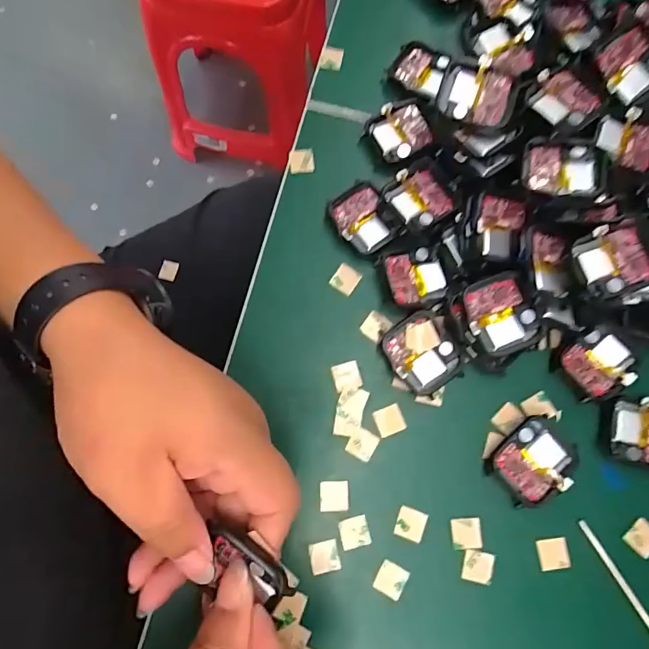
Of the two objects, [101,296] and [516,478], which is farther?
[516,478]

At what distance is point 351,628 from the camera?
23.9 centimetres

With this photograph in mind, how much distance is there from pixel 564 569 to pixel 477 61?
0.288 meters

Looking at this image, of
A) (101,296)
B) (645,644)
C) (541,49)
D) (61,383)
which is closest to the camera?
(61,383)

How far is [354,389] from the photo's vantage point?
263mm

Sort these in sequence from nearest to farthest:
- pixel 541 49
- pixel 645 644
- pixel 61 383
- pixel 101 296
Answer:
pixel 61 383
pixel 101 296
pixel 645 644
pixel 541 49

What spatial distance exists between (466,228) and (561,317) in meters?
0.073

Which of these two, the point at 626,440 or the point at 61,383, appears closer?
the point at 61,383

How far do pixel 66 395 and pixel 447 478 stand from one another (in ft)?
0.653

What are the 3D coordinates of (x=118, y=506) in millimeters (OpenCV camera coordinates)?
(-84, 75, 183)

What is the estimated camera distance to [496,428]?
0.858 feet

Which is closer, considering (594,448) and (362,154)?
(594,448)

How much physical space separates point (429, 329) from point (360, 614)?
0.521ft

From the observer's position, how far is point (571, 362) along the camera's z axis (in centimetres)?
26.2

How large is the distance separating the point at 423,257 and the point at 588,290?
0.302 ft

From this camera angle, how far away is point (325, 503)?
0.251 meters

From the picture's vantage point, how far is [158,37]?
2.480ft

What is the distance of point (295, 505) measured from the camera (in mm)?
203

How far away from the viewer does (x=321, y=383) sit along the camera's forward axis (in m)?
0.263

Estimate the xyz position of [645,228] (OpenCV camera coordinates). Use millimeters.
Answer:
(183, -55, 254)

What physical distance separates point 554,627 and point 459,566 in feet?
0.186

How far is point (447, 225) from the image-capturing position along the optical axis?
267 millimetres

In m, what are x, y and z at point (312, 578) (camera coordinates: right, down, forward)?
(-0.007, 0.137, 0.244)
